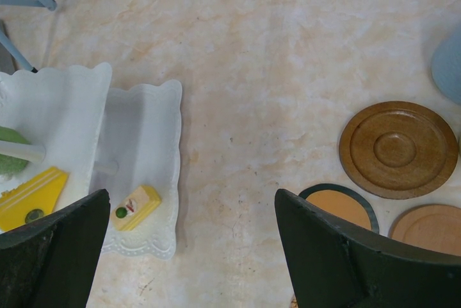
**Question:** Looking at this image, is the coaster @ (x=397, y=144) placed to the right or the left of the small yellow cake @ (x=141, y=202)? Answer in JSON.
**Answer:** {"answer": "right"}

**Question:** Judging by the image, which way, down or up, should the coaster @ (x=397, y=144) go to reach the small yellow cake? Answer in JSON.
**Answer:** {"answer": "down"}

